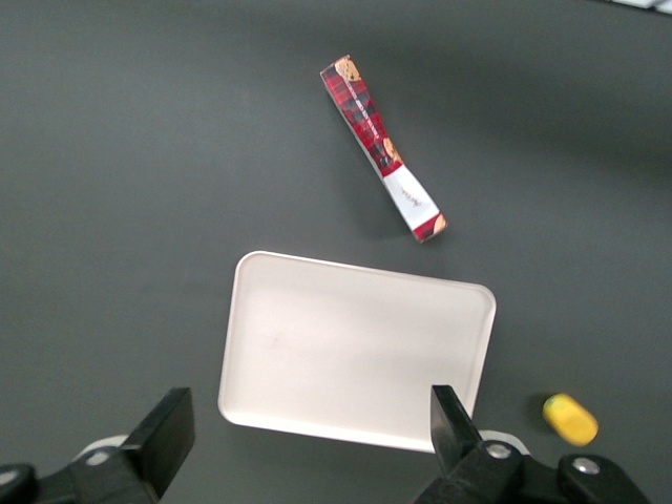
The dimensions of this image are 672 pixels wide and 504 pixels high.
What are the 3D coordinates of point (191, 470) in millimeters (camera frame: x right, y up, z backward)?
(-228, -330, -625)

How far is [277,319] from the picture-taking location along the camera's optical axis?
1.953ft

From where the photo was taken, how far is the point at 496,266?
23.33 inches

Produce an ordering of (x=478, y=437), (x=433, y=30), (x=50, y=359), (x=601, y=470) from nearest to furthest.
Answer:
(x=601, y=470)
(x=478, y=437)
(x=433, y=30)
(x=50, y=359)

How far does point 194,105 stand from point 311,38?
18.4 centimetres

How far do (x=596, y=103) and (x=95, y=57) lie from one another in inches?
27.34

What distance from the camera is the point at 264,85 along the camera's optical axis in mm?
557

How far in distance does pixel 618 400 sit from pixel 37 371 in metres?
0.880

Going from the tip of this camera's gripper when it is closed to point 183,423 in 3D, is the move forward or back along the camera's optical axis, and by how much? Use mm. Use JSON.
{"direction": "back", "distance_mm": 23}

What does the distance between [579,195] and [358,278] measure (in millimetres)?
339

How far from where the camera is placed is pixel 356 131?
19.11 inches

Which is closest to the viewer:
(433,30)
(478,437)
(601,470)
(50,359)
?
(601,470)

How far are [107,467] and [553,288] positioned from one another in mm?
623

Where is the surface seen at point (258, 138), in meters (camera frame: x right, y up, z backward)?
(-0.112, 0.166, -0.566)

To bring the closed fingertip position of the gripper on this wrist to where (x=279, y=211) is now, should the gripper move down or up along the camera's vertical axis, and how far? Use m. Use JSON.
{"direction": "up", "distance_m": 0.118}

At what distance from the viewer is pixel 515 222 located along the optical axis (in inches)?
23.03

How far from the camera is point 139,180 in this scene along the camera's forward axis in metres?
0.570

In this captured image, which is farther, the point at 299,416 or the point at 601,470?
the point at 299,416

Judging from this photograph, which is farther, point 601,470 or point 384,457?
point 384,457

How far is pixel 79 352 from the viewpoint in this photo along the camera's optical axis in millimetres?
600

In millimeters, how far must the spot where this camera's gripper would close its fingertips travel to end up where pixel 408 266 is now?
444

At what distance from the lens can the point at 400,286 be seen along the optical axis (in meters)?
0.592

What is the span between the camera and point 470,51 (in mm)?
555

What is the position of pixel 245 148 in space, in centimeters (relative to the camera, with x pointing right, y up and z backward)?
(-13.1, 15.2, -56.8)

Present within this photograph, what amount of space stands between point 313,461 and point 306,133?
490 mm

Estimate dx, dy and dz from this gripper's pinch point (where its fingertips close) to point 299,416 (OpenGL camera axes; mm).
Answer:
(-47, -188, -451)

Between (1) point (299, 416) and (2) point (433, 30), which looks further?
(1) point (299, 416)
